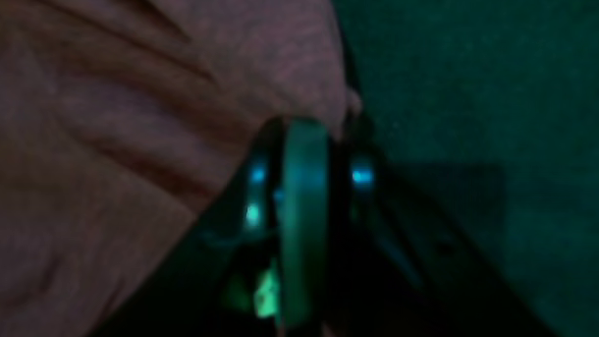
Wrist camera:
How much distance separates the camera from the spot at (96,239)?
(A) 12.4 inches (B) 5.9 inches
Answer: B
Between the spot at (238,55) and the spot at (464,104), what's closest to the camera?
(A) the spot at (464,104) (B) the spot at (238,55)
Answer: B
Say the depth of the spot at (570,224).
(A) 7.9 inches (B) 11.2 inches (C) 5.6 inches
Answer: C
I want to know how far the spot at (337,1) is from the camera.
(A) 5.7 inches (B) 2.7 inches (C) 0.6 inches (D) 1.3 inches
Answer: A
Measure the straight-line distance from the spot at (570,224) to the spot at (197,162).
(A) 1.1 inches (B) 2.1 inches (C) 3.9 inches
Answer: C
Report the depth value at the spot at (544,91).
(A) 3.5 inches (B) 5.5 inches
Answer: B
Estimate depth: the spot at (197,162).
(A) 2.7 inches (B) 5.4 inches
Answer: B
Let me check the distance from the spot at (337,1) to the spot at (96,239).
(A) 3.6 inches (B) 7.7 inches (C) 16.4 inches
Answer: A
